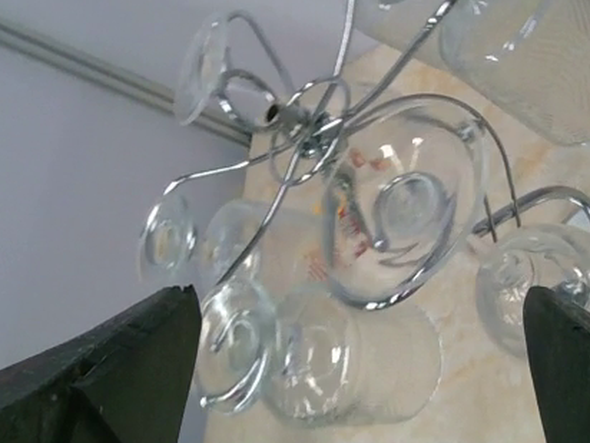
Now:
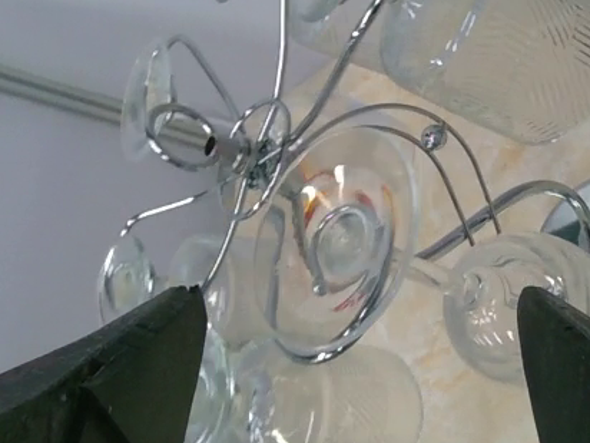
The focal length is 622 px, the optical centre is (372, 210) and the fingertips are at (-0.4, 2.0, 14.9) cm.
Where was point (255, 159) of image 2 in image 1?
[311, 131]
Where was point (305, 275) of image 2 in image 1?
[364, 233]
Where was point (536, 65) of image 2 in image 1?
[583, 70]
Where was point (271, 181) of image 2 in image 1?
[326, 152]
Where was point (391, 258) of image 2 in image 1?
[453, 223]
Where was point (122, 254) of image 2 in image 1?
[166, 211]
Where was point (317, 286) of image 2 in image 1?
[378, 241]
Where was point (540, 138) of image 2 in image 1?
[573, 140]
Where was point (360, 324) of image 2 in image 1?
[417, 278]
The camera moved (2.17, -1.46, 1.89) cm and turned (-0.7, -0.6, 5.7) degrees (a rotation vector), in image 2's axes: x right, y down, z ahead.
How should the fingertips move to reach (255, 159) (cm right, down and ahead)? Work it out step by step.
In image 1: (311, 131)
Lens distortion: small
Corrected for the turn = (311, 131) rotated by (0.7, 0.6, -5.7) degrees = (310, 129)
Parallax in x = 310 − 255 = 55 px
Pixels from centre = 310 − 372 = -62 px
Depth = (focal length × move right − pixels from centre × move ahead) ÷ parallax = (622 × 2.17 − (-62) × 1.89) ÷ 55 = (1349.74 − (-117.18)) ÷ 55 = 1466.92 ÷ 55 = 26.7 cm
Right of the camera = (x − centre x) × depth ÷ focal length = (255 − 372) × 26.7 ÷ 622 = -5.0 cm
Down from the camera = (y − centre y) × depth ÷ focal length = (159 − 210) × 26.7 ÷ 622 = -2.2 cm
Offset = (right, down, depth) − fingertips = (-5.0, -2.2, 26.7) − (-0.4, 2.0, 14.9) = (-4.6, -4.2, 11.8) cm
Between the fingers? no
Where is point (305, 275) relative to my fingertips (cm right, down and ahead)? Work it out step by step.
In image 1: (364, 233)
Lens distortion: small
Corrected for the turn = (364, 233) rotated by (0.7, 0.6, -5.7) degrees = (372, 226)
Parallax in x = 372 − 305 = 67 px
Pixels from centre = 372 − 372 = 0 px
Depth = (focal length × move right − pixels from centre × move ahead) ÷ parallax = (622 × 2.17 − 0 × 1.89) ÷ 67 = (1349.74 − 0) ÷ 67 = 1349.74 ÷ 67 = 20.1 cm
Right of the camera = (x − centre x) × depth ÷ focal length = (305 − 372) × 20.1 ÷ 622 = -2.2 cm
Down from the camera = (y − centre y) × depth ÷ focal length = (275 − 210) × 20.1 ÷ 622 = 2.1 cm
Offset = (right, down, depth) − fingertips = (-2.2, 2.1, 20.1) − (-0.4, 2.0, 14.9) = (-1.8, 0.1, 5.2) cm
Between the fingers? no
